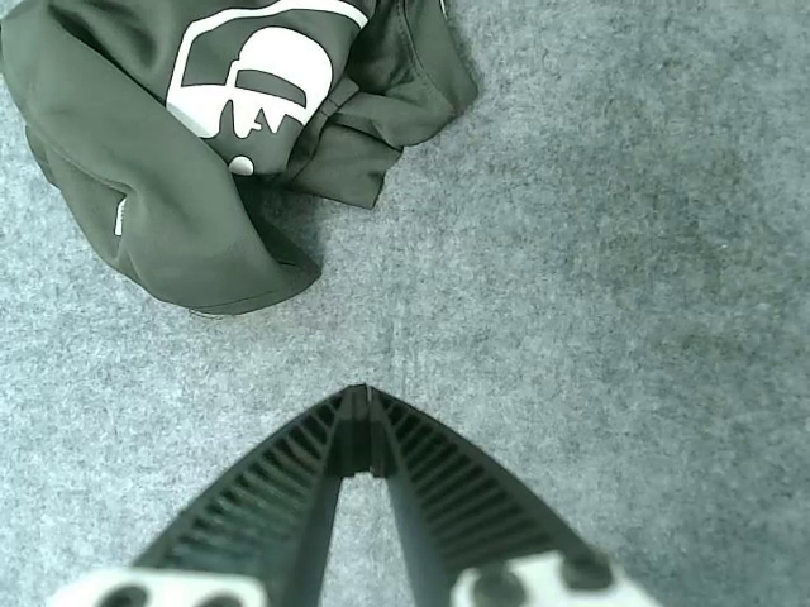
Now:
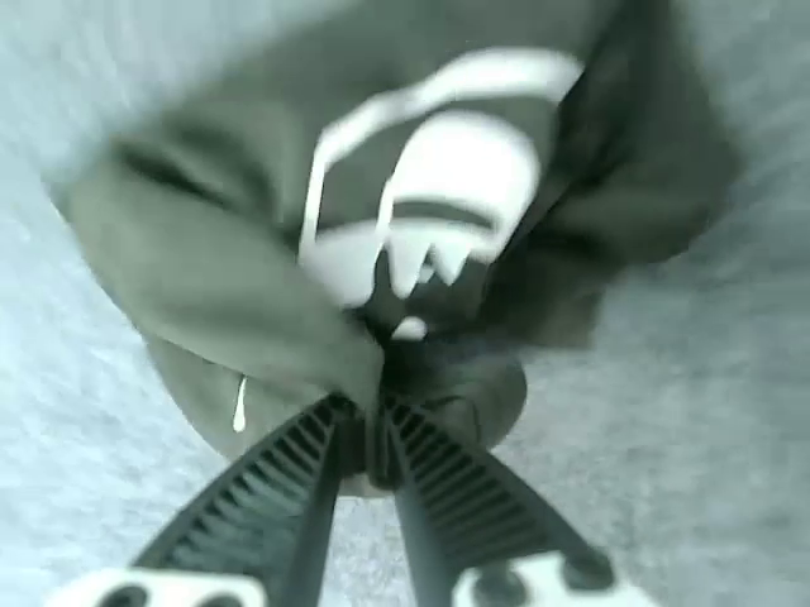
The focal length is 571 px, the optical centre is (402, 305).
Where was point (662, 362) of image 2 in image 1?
[422, 223]
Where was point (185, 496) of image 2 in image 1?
[54, 301]
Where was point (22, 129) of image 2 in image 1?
out of view
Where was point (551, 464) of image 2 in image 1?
[341, 291]
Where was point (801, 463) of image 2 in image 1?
[499, 299]
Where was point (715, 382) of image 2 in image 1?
[453, 240]
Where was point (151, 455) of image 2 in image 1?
[29, 265]
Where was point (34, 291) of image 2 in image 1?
out of view
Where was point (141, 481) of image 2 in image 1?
[17, 286]
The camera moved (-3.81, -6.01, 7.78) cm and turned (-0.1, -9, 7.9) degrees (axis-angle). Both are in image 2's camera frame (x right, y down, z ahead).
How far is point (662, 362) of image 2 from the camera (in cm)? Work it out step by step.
In image 1: (422, 223)
Lens distortion: small
With the camera's turn undone = (422, 223) rotated by (0.1, 9, -7.9) degrees = (501, 212)
Shift in x = 501 − 662 = -161 px
Pixels from centre = 501 − 402 = 99 px
Depth = (focal length × move right − pixels from centre × move ahead) / shift = (571 × (-3.81) − 99 × 7.78) / (-161) = (-2175.51 − 770.22) / (-161) = -2945.73 / (-161) = 18.3 cm
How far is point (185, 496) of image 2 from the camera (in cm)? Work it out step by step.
In image 1: (54, 301)
Lens distortion: small
With the camera's turn undone = (54, 301) rotated by (0.1, 9, -7.9) degrees = (169, 339)
Shift in y = 339 − 496 = -157 px
Pixels from centre = 339 − 305 = 34 px
Depth = (focal length × move down − pixels from centre × move ahead) / shift = (571 × (-6.01) − 34 × 7.78) / (-157) = (-3431.71 − 264.52) / (-157) = -3696.23 / (-157) = 23.5 cm
